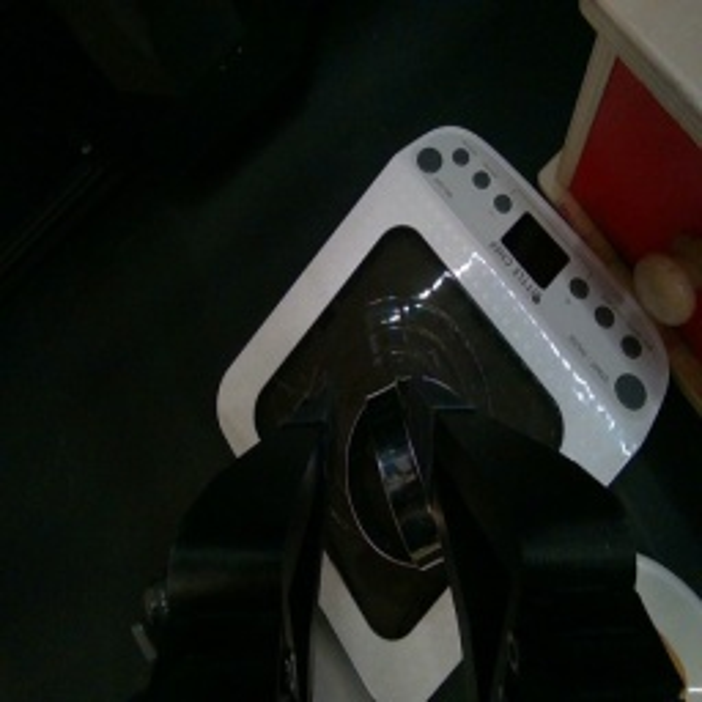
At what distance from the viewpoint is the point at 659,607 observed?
0.597ft

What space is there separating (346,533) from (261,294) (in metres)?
0.12

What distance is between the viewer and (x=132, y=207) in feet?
0.98

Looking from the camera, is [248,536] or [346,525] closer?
[248,536]

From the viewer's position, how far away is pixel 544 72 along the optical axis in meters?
0.24

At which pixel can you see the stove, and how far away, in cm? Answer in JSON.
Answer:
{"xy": [453, 344], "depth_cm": 20.2}

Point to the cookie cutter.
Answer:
[393,473]

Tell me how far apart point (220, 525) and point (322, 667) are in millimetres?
147

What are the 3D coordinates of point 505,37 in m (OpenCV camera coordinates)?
(0.090, -0.136, 0.246)

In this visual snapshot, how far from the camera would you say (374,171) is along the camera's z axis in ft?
0.83

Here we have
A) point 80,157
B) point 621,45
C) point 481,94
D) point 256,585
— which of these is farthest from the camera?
point 80,157

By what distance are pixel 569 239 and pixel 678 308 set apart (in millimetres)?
57

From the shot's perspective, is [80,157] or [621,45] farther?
[80,157]

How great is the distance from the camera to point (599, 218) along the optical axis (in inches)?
7.90

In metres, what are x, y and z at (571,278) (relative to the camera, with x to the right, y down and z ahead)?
(0.101, -0.025, 0.195)

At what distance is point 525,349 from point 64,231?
1.017ft

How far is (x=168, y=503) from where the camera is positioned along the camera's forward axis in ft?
0.81

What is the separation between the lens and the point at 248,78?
0.27 m

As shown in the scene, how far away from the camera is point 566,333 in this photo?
18.9cm
